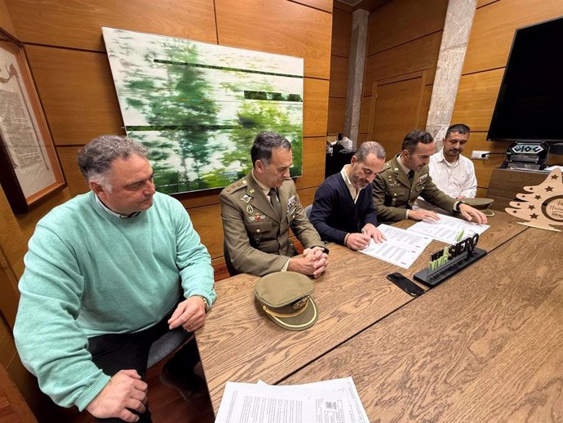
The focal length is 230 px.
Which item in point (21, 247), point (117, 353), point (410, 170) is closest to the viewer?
point (117, 353)

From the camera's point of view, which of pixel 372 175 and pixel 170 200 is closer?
pixel 170 200

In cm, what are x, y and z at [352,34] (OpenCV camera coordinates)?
(127, -317, 416)

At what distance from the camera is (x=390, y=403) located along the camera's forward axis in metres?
0.58

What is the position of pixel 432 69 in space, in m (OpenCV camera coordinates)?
(2.16, -2.03, 3.33)

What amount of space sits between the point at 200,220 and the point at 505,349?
7.57ft

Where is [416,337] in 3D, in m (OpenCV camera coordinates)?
(0.44, 0.41, 0.75)

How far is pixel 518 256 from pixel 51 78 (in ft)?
10.1

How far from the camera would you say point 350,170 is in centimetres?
172

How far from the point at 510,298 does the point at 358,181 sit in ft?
3.27

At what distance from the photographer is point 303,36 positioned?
2438 mm

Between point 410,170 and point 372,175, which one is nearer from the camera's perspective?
point 372,175

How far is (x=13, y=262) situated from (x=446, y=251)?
2013mm

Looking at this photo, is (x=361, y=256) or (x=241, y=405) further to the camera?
(x=361, y=256)

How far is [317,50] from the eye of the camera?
2568mm

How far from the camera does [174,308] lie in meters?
1.16

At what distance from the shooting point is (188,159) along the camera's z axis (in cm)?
213

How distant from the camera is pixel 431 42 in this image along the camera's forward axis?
10.7ft

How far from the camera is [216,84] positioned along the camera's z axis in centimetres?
209

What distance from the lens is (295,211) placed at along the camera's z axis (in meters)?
1.60

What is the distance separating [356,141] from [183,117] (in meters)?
3.61

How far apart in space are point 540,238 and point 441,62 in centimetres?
288

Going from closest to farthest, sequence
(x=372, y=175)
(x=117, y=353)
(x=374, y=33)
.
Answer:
(x=117, y=353) < (x=372, y=175) < (x=374, y=33)
